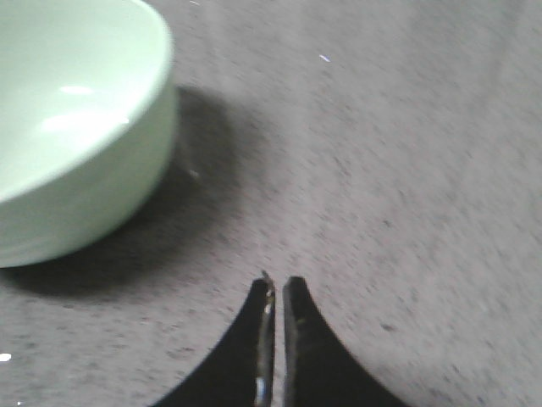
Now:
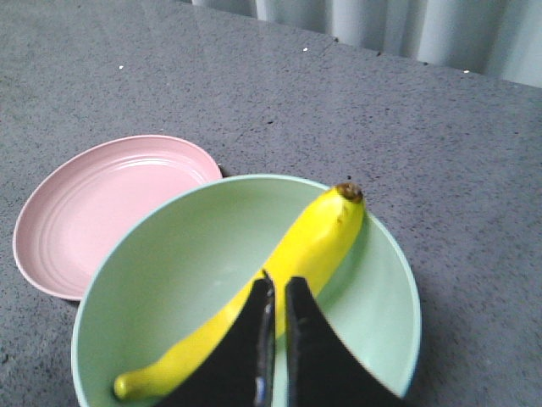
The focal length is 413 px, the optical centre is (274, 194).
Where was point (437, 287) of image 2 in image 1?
[234, 95]
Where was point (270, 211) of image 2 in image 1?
[36, 38]
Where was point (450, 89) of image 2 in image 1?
out of view
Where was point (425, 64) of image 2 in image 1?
out of view
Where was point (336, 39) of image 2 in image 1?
out of view
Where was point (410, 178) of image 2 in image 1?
[203, 29]
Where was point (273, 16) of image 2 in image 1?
out of view
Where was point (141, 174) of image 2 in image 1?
out of view
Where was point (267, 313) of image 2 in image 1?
on the gripper
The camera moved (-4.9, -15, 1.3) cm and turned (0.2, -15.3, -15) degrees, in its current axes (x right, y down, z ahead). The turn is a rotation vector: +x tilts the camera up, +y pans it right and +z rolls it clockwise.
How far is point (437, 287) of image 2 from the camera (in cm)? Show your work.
Same point in image 1: (234, 95)
Lens distortion: small
Corrected for the turn = (234, 95) rotated by (-0.2, 15.3, 15) degrees = (371, 102)
Parallax in y = 102 - 287 = -185 px
Pixels from centre = 102 - 194 = -92 px
Depth = (focal length · move down - pixels from centre · move ahead) / parallax = (413 · (-15) - (-92) · 1.3) / (-185) = (-6195 - (-119.6)) / (-185) = -6075.4 / (-185) = 32.8 cm
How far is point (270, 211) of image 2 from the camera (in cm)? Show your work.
Same point in image 1: (36, 38)
Lens distortion: small
Corrected for the turn = (36, 38) rotated by (-0.2, 15.3, 15) degrees = (207, 17)
Parallax in y = 17 - 211 = -194 px
Pixels from centre = 17 - 194 = -177 px
Depth = (focal length · move down - pixels from centre · move ahead) / parallax = (413 · (-15) - (-177) · 1.3) / (-194) = (-6195 - (-230.1)) / (-194) = -5964.9 / (-194) = 30.7 cm
